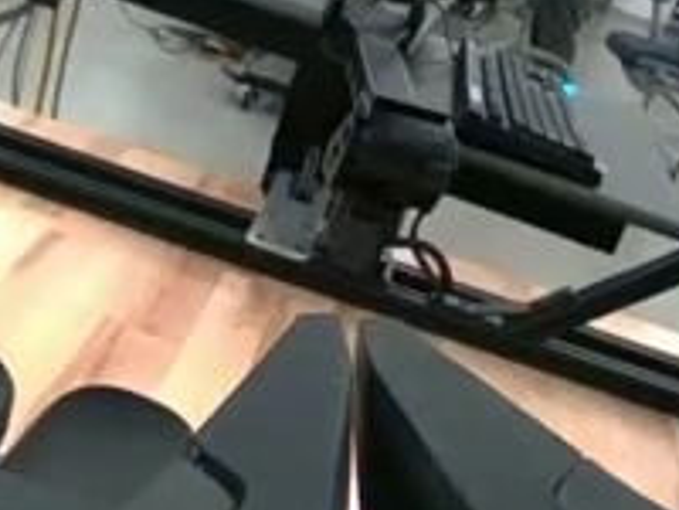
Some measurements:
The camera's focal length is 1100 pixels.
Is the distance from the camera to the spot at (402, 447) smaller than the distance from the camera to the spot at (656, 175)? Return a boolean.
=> true
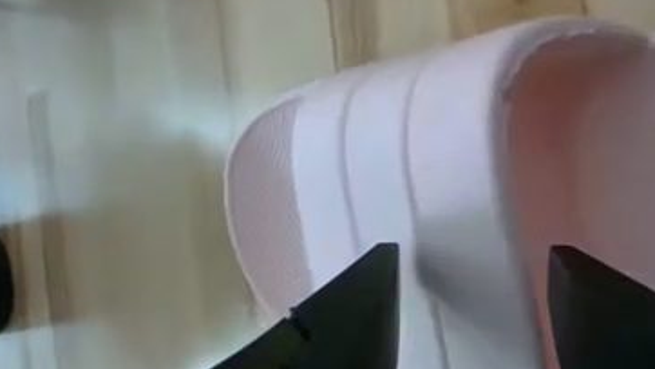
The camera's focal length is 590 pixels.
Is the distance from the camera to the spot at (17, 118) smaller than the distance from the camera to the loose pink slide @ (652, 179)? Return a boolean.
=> false
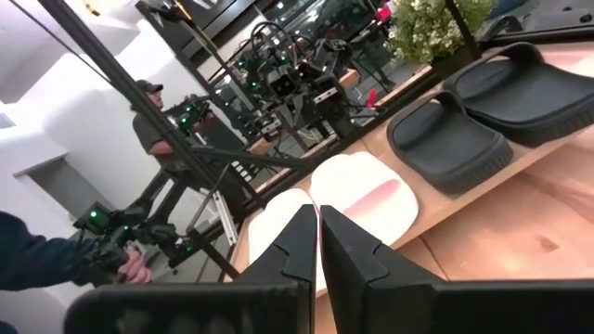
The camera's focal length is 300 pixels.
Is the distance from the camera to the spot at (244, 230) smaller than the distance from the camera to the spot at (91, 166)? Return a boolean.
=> true
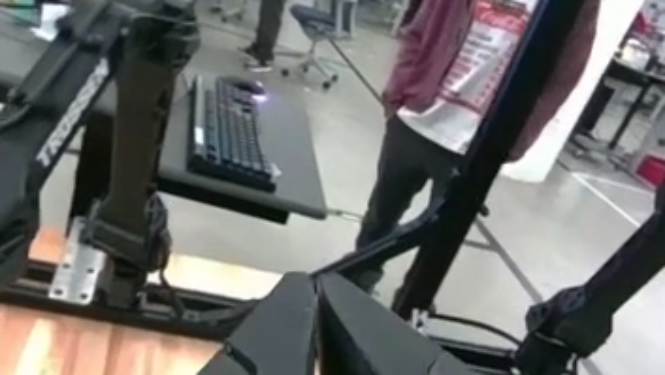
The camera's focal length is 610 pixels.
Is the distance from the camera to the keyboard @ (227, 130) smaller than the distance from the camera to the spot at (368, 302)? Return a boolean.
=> false
